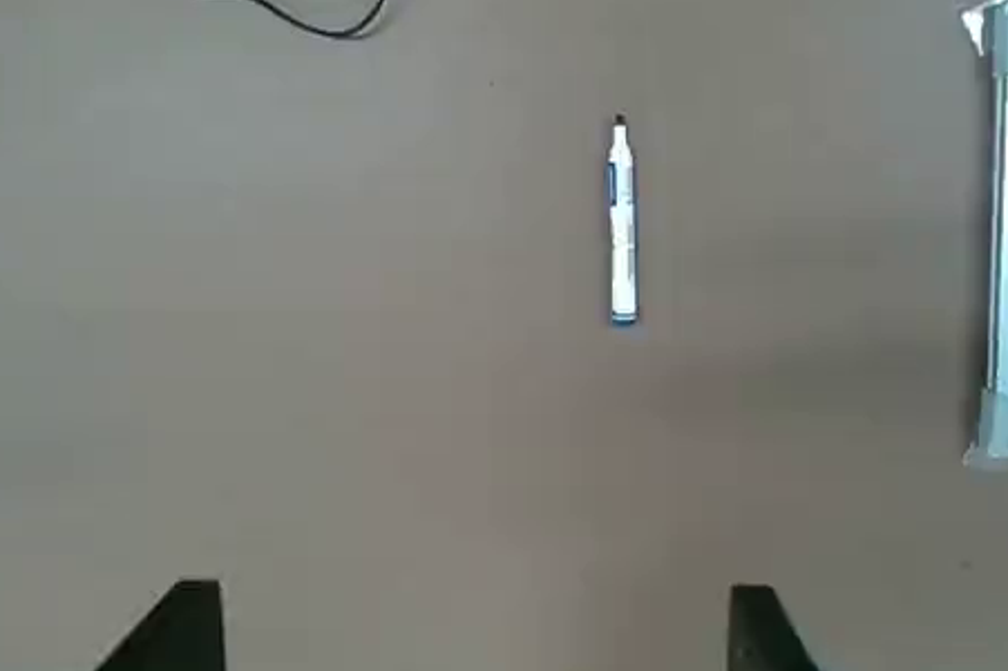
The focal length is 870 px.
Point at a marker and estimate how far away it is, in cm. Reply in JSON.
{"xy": [620, 157], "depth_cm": 56.2}
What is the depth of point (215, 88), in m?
0.574
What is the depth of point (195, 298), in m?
0.598
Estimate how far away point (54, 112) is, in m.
0.582
